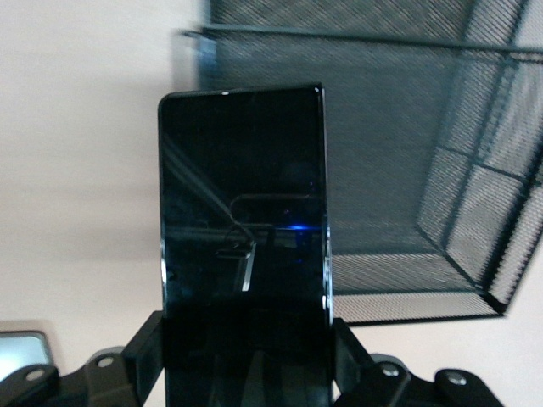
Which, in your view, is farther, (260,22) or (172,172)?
(260,22)

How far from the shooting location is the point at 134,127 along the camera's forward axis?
1.049 ft

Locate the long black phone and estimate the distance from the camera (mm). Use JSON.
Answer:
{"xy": [243, 230], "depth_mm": 128}

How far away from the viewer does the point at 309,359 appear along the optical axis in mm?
125

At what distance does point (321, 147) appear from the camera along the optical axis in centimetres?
12.8

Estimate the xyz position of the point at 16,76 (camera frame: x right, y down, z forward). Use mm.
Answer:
(-228, -114, 289)

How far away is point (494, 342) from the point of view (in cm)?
52.7

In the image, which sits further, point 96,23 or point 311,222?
point 96,23

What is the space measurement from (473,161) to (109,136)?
35.1cm

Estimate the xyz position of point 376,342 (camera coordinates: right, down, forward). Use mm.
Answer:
(154, 207, 492)

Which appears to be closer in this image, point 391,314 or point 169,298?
point 169,298

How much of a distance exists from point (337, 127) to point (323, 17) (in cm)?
10.3

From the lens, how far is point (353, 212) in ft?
1.267

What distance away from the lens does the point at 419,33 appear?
1.034ft

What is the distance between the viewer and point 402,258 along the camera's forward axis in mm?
341

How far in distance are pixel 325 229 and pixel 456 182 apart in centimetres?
26.4

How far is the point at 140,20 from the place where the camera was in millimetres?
284

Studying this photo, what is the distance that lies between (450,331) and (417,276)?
0.270 m
